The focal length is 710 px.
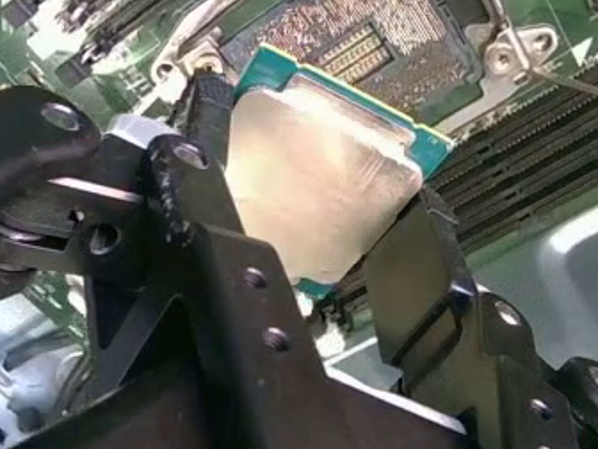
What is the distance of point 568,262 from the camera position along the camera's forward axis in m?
0.233

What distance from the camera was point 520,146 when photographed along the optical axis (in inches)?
8.76

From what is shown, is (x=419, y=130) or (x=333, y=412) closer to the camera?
(x=333, y=412)

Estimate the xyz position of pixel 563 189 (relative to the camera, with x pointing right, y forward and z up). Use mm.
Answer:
(85, 232, 11)

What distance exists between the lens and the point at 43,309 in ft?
0.828

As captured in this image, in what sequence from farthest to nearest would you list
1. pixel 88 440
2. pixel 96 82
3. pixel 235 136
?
pixel 96 82 → pixel 235 136 → pixel 88 440

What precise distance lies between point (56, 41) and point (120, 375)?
0.117 m

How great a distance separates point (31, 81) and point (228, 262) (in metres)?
0.145

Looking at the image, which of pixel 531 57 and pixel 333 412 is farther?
pixel 531 57

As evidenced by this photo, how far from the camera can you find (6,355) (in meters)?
0.284

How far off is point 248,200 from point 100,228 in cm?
4.5

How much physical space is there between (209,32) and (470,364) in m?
0.125

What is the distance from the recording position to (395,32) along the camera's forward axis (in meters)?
0.199

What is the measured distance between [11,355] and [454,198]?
0.186 m

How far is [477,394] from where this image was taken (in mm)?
100

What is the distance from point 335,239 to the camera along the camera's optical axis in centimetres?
15.4

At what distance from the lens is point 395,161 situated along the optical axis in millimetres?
142

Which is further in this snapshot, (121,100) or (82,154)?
(121,100)

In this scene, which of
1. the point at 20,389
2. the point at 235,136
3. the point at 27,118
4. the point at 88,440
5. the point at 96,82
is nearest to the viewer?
the point at 88,440

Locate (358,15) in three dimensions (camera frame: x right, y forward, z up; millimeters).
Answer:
(16, 196, 58)

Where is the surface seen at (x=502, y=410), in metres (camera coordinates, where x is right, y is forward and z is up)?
(0.026, 0.092, -0.024)

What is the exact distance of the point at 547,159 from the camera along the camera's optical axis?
226mm
